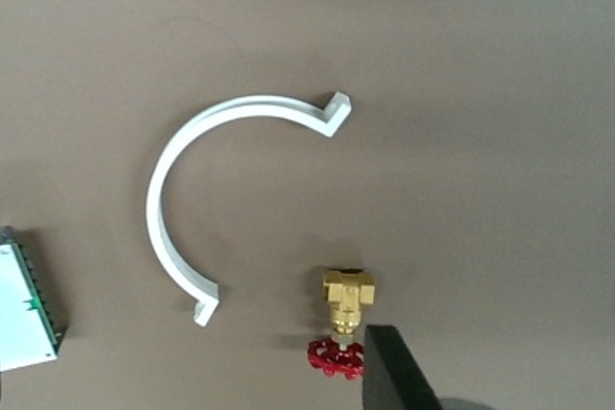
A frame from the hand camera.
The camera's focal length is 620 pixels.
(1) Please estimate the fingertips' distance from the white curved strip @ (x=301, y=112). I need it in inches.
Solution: Looks like 11 in.
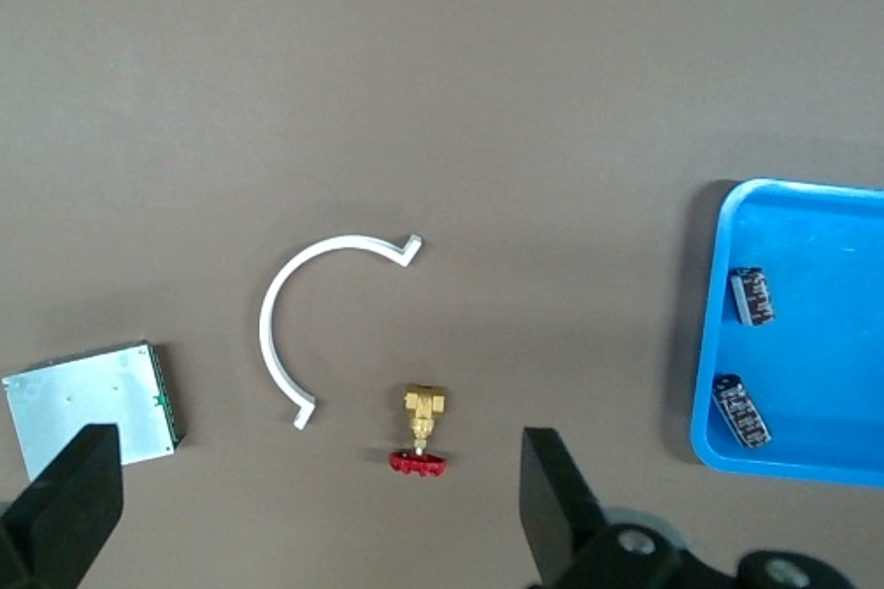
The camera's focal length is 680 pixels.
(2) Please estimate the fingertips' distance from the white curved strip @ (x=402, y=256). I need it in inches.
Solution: Looks like 17 in.
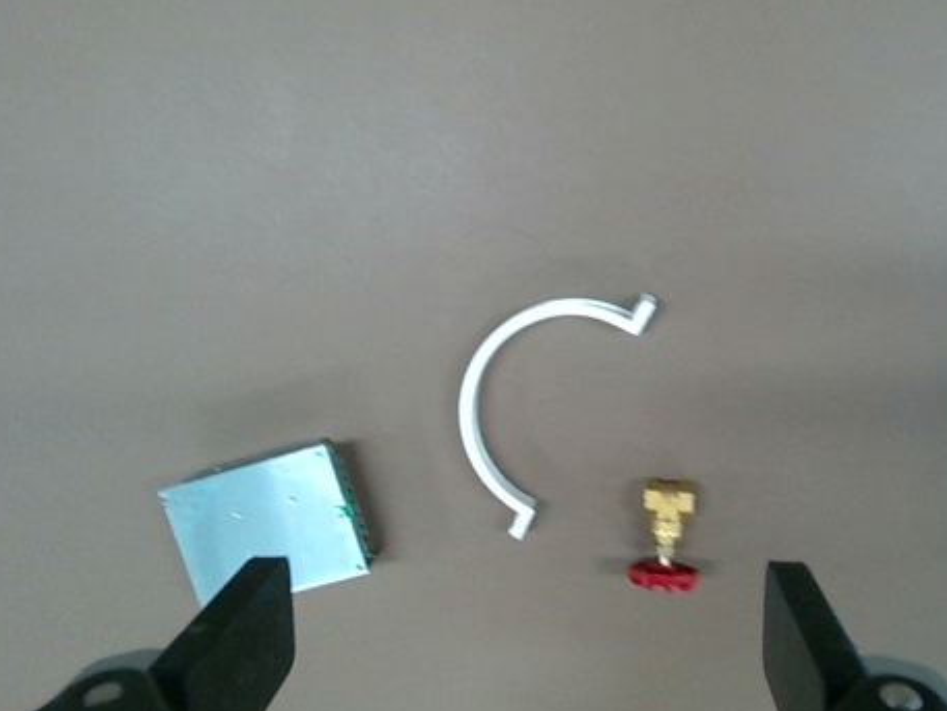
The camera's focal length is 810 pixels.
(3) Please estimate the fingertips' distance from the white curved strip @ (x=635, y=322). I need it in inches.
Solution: Looks like 16 in.
